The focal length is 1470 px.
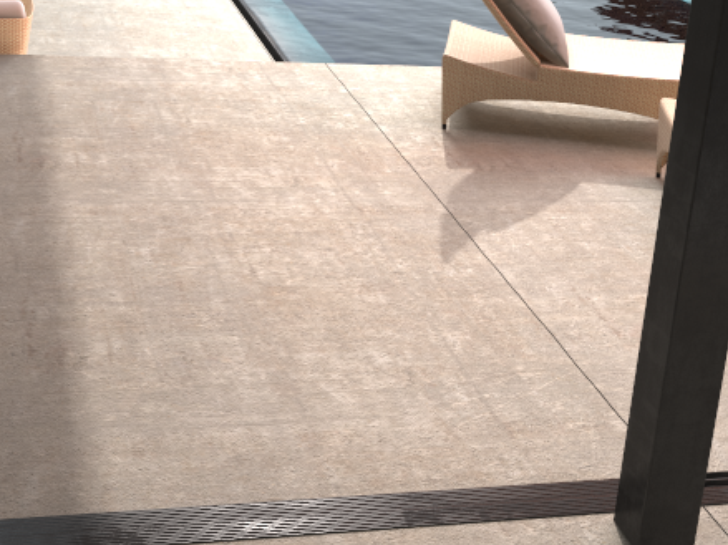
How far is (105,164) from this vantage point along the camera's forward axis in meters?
4.91

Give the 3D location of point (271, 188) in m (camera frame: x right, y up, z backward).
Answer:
(-0.30, 0.28, -4.81)

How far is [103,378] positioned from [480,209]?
1.72 metres

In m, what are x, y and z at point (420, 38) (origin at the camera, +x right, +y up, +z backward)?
(0.33, 1.38, -8.59)

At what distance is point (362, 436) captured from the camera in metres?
3.24

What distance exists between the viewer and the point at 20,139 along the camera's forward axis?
16.7 feet

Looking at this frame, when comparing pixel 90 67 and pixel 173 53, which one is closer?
pixel 90 67

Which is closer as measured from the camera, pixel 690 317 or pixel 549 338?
pixel 690 317

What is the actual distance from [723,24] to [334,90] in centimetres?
371

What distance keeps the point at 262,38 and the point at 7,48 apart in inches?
94.2

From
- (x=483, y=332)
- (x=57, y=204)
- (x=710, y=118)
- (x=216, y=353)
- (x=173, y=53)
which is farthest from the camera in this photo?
(x=173, y=53)

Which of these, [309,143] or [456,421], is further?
[309,143]

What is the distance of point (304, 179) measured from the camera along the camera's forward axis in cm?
492

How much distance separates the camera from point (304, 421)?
3293mm

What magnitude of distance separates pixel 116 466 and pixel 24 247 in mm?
1273

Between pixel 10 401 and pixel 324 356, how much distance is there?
29.6 inches

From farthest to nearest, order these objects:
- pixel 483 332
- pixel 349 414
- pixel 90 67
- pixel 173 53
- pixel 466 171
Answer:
pixel 173 53, pixel 90 67, pixel 466 171, pixel 483 332, pixel 349 414

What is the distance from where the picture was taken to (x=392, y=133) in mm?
5536

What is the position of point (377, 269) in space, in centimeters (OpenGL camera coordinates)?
(4, 1, -420)

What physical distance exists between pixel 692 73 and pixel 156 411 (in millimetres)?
1432

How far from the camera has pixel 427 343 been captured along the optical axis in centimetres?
374

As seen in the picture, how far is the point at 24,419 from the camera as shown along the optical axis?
3216 mm

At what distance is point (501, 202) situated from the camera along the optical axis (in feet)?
15.9
